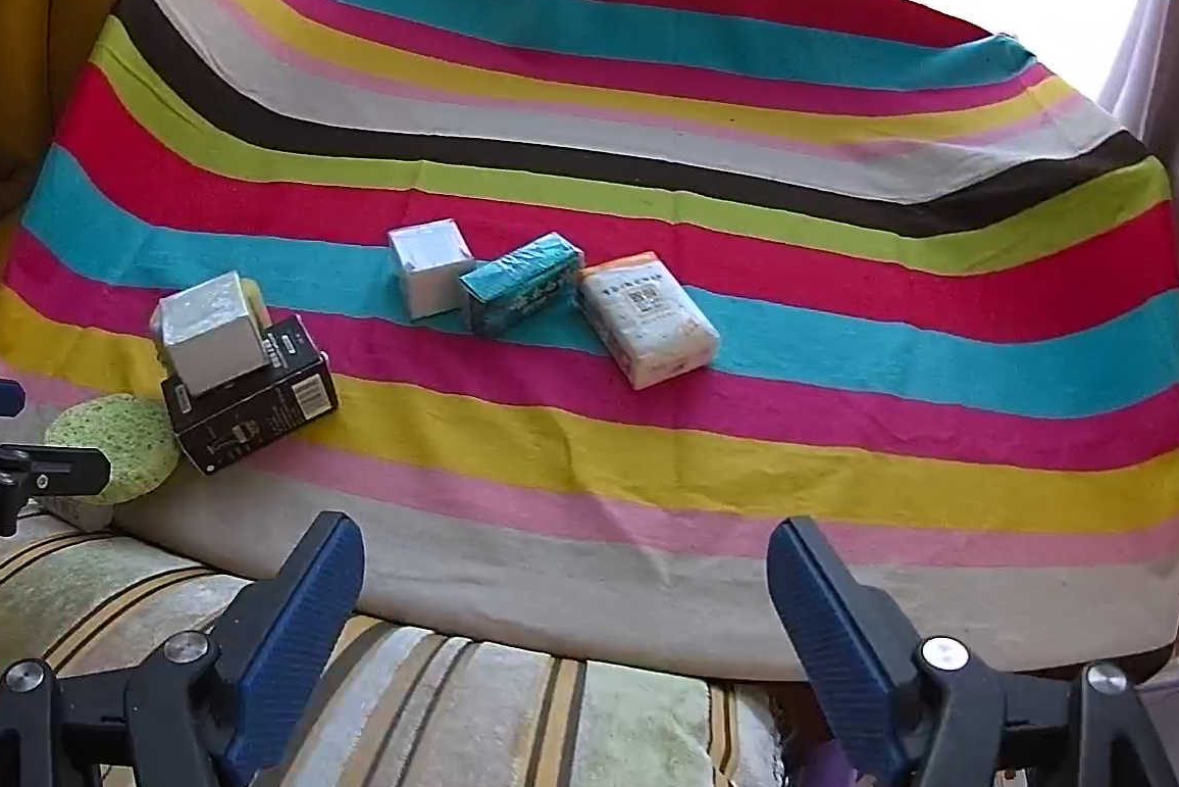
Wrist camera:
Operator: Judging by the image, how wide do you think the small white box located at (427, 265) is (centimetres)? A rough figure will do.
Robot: 4 centimetres
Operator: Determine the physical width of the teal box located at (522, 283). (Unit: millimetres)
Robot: 36 millimetres
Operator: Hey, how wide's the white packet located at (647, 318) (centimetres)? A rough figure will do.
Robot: 5 centimetres
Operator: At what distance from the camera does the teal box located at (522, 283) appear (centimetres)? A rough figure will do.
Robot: 34 centimetres
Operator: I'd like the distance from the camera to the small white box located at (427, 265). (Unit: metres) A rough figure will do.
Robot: 0.34 metres
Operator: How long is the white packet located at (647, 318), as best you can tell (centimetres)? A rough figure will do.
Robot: 8 centimetres
